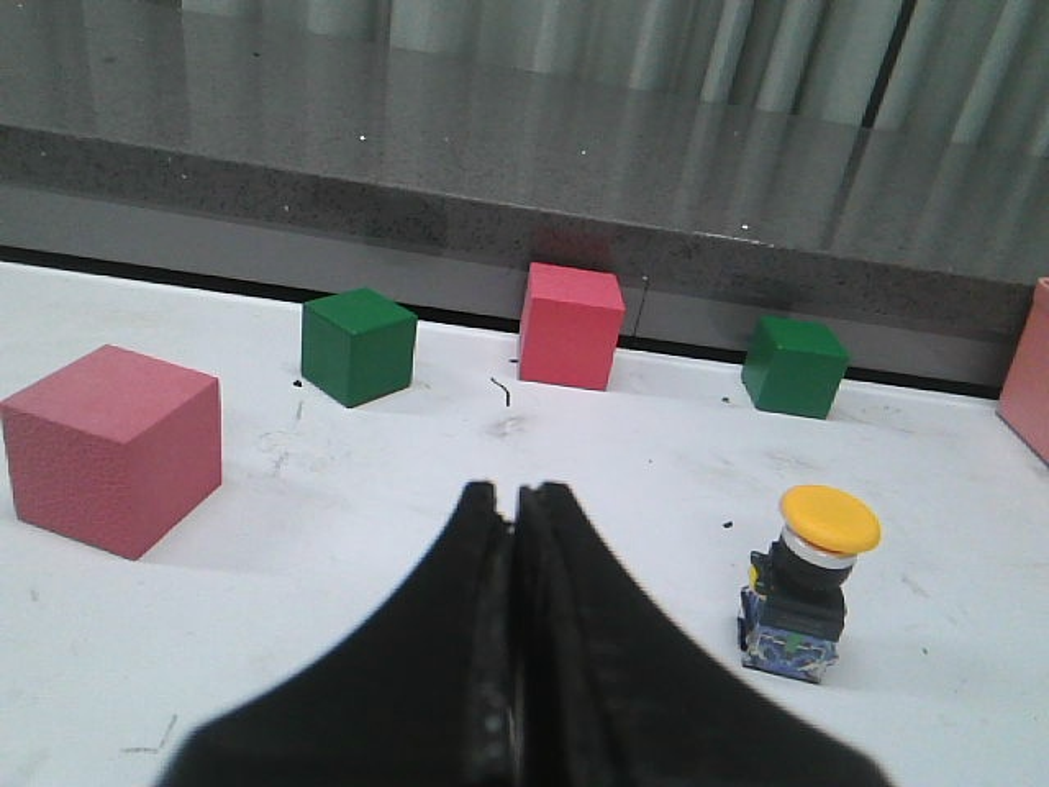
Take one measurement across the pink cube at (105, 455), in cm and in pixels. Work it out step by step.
True size ≈ 8.1 cm
Edges: (80, 539), (137, 355)
Size in the image = √((137 − 80)² + (539 − 355)²) = 193 px
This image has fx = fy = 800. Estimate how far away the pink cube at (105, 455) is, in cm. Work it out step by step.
Distance = focal length × true size / size in the image = 800 × 8.1 / 193 = 33.6 cm
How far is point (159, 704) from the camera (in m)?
0.279
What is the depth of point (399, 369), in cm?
47.7
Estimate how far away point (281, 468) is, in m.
0.404
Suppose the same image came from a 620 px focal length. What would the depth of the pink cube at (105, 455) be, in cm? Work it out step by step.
Distance = focal length × true size / size in the image = 620 × 8.1 / 193 = 26.0 cm
